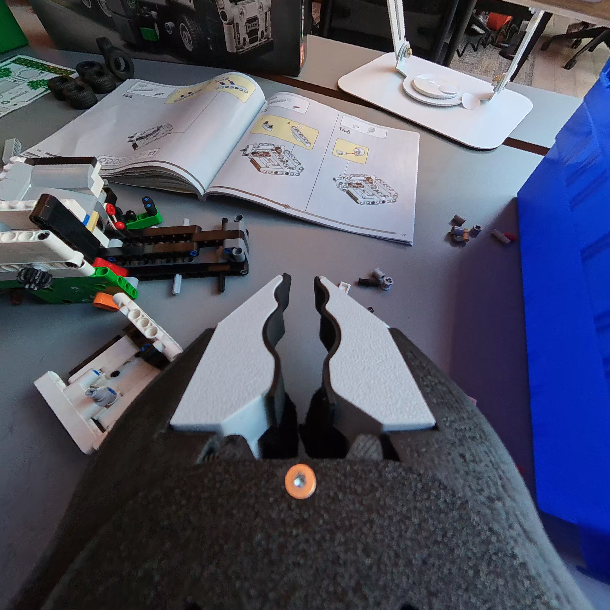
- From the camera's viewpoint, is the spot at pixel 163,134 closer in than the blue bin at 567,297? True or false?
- False.
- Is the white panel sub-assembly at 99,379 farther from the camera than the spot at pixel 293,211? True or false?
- False.
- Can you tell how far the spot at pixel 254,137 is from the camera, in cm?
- Approximately 25.7 cm.
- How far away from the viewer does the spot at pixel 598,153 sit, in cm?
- Approximately 15.8 cm.
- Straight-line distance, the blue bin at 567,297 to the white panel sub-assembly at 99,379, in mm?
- Approximately 281 mm.
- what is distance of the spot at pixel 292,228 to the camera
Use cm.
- Approximately 22.4 cm.
